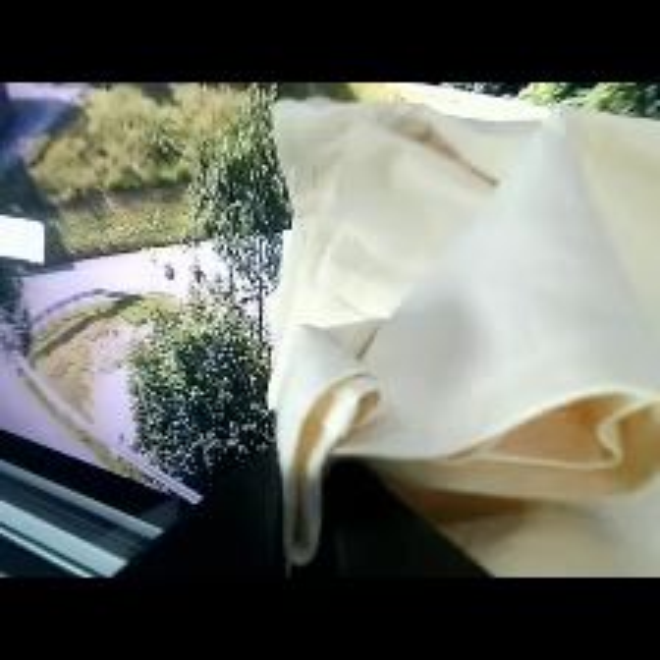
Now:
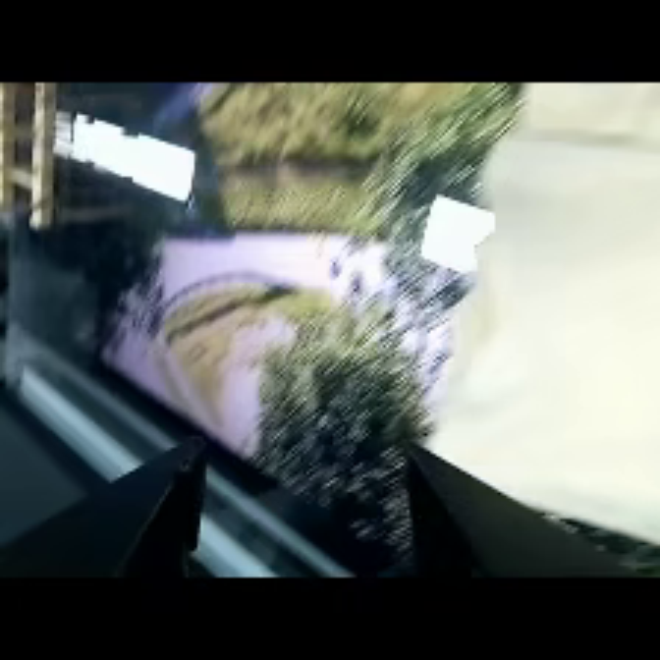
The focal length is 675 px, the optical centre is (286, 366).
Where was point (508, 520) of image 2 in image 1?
on the gripper
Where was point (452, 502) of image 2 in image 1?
on the gripper
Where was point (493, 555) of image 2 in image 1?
on the gripper
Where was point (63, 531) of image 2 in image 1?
on the gripper
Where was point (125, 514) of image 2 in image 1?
on the gripper
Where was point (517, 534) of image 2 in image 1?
on the gripper
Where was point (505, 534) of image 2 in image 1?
on the gripper
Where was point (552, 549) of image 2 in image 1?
on the gripper
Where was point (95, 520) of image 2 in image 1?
on the gripper
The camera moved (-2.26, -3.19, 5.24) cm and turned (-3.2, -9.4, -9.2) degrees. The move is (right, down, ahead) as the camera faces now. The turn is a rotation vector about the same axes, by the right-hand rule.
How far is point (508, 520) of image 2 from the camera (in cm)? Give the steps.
Same point in image 1: it moves with the camera, so can't triangulate
Estimated depth: about 11.8 cm
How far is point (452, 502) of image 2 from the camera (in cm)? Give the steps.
Same point in image 1: it moves with the camera, so can't triangulate
Estimated depth: about 12.7 cm
